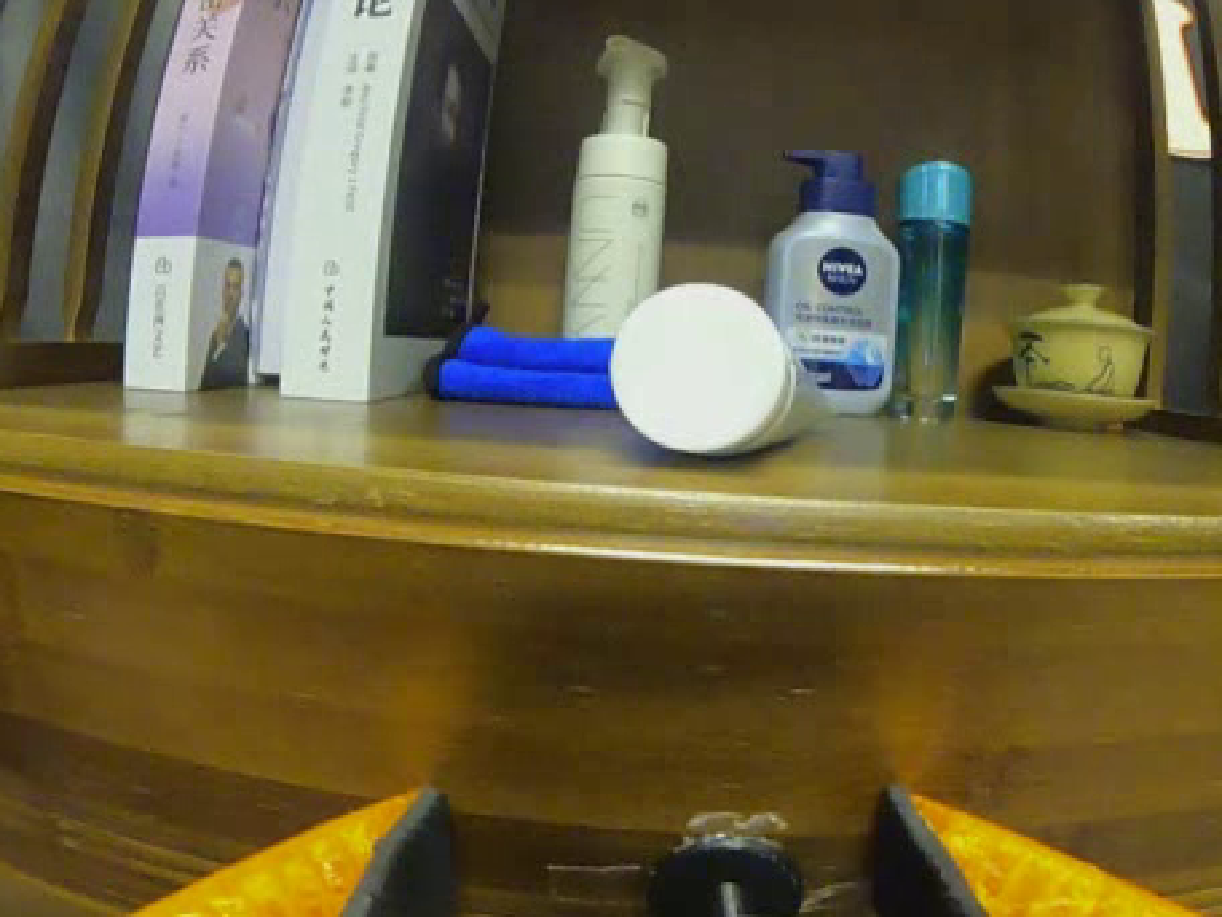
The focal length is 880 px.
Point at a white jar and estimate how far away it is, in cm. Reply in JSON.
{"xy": [706, 371], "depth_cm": 18.0}
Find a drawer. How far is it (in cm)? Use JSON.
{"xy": [665, 725], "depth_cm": 13.7}
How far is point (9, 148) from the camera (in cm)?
23.4
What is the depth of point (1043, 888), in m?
0.105
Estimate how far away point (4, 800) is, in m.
0.140
